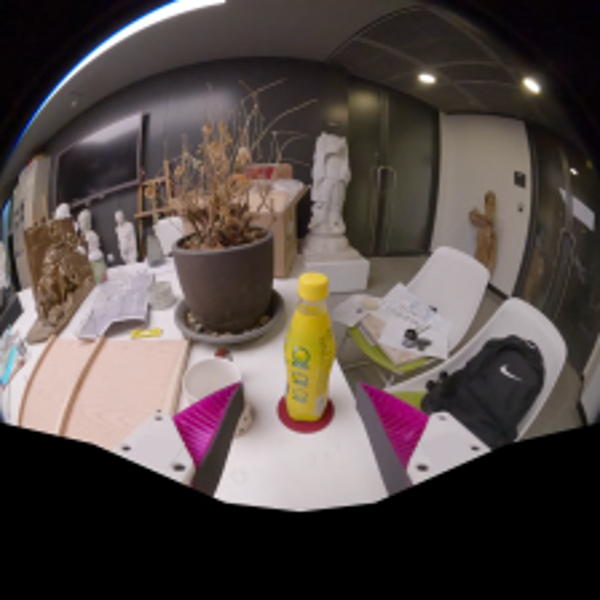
Measured across, the yellow bottle @ (x=309, y=341) comes to 5.4 cm.
In this image, the depth of the yellow bottle @ (x=309, y=341) is roughly 24.3 cm.
The camera sees the white statue @ (x=127, y=245) at a depth of 192.1 cm.
